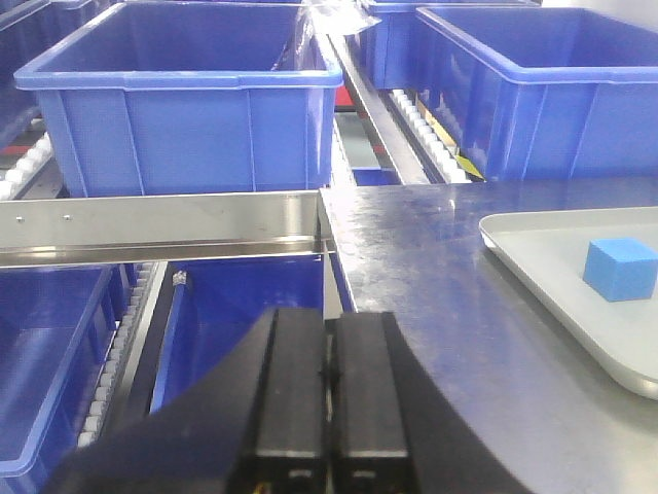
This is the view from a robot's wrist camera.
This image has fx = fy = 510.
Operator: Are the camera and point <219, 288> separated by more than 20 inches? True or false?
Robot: true
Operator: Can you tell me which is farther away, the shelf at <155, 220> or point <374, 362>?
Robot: the shelf at <155, 220>
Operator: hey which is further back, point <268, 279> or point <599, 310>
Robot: point <268, 279>
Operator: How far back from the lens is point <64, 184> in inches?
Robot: 24.9 inches
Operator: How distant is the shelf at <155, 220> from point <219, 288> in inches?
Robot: 22.1 inches
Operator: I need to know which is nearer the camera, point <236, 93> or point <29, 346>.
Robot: point <236, 93>
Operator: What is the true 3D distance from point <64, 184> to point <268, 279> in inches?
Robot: 23.7 inches
